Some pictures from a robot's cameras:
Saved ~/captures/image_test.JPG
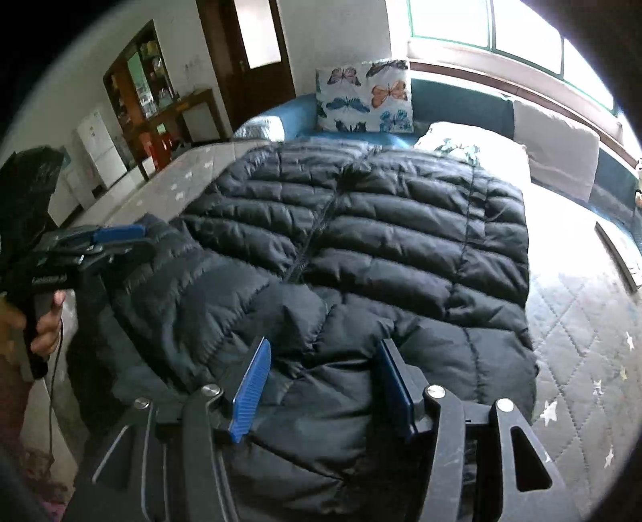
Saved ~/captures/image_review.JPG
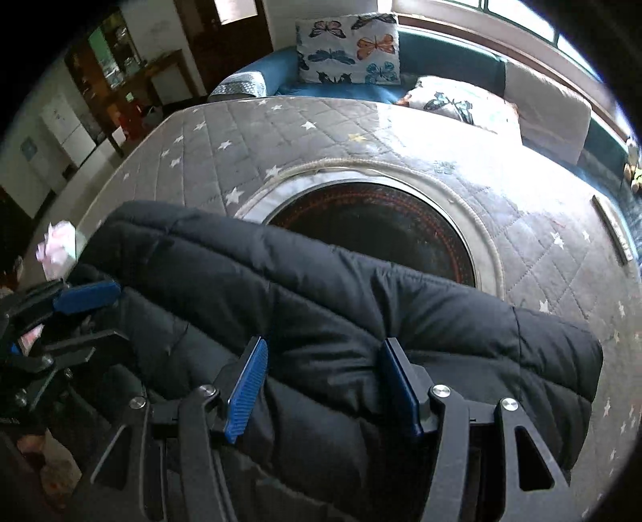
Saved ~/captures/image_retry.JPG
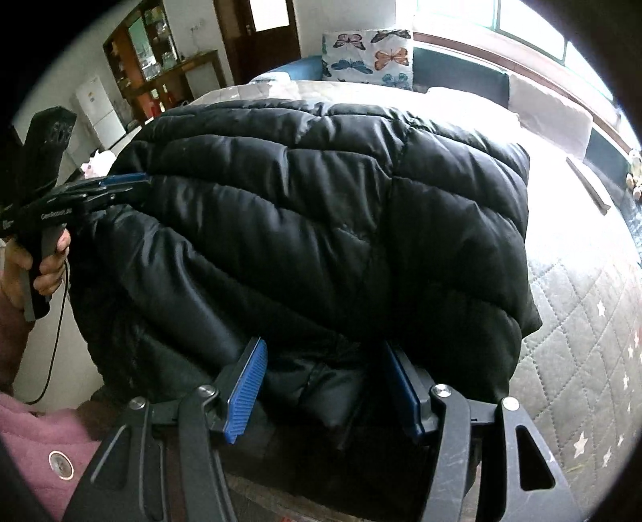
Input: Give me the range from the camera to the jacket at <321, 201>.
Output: 12.2 cm
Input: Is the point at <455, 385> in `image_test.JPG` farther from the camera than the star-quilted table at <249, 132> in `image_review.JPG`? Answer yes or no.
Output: No
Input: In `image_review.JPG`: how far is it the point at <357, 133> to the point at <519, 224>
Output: 27.5 cm
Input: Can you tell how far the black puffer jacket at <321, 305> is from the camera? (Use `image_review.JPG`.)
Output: 12.6 cm
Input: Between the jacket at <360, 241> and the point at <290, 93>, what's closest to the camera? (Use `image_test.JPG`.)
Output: The jacket at <360, 241>
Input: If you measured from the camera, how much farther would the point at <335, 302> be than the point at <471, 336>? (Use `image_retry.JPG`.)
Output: 2.8 cm
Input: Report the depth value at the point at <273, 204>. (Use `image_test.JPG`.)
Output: 27.6 cm
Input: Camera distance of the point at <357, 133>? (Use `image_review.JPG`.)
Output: 34.2 cm
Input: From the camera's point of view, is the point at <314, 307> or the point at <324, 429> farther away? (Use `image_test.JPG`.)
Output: The point at <314, 307>
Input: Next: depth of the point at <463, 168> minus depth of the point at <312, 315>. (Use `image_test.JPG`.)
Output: 12.6 cm
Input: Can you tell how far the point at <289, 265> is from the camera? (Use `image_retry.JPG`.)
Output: 11.8 cm
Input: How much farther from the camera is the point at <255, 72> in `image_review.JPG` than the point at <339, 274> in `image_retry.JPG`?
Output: 75.9 cm
